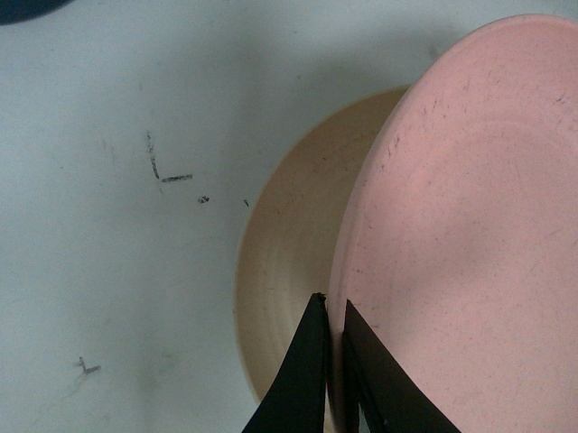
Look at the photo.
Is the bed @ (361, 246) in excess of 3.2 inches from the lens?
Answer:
The camera can't see the bed from here.
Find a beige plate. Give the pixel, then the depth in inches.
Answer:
(289, 262), 7.4 inches
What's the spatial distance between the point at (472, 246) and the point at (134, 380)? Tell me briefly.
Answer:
It's about 6.8 inches.
